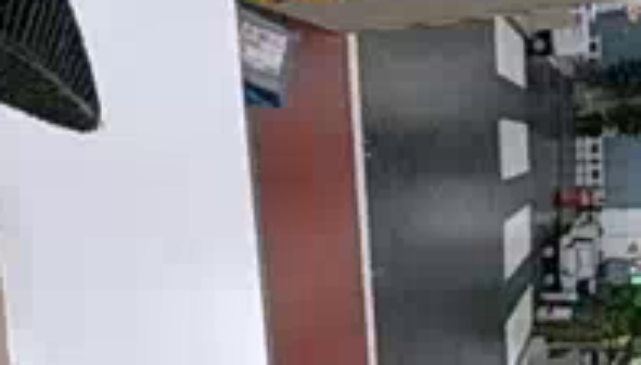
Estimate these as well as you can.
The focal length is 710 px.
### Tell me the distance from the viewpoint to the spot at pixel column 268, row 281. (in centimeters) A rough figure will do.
About 223 centimetres

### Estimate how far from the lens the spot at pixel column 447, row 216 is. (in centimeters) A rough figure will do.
About 442 centimetres

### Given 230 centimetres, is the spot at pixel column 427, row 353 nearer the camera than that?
No

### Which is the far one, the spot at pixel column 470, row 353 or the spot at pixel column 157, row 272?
The spot at pixel column 470, row 353

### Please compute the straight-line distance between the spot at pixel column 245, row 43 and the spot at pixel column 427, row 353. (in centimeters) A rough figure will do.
About 253 centimetres

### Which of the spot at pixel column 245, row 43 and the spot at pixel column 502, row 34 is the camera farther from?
The spot at pixel column 502, row 34

